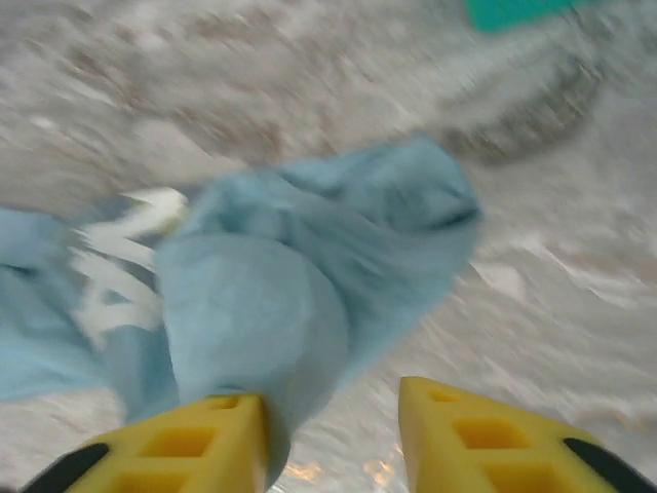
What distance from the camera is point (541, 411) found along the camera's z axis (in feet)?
0.844

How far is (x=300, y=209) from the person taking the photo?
0.989ft

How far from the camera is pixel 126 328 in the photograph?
1.132 ft

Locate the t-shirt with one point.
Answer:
(257, 298)

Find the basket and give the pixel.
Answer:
(513,10)

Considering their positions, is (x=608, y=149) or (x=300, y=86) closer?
(x=608, y=149)

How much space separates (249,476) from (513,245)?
25.4 centimetres

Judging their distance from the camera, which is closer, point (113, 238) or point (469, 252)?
point (469, 252)

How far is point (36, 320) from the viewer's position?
1.234 ft

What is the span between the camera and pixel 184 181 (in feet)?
1.233

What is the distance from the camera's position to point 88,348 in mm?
360

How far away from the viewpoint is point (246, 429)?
0.074m

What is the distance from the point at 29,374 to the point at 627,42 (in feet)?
1.875

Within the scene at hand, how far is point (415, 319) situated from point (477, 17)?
24.3 cm

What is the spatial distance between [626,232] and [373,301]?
173 mm

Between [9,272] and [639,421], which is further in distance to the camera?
[9,272]

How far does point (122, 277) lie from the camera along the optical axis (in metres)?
0.362

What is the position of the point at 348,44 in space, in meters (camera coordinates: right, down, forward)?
(0.016, -0.178, 0.351)

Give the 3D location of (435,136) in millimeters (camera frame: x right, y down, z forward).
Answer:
(83, -87, 312)
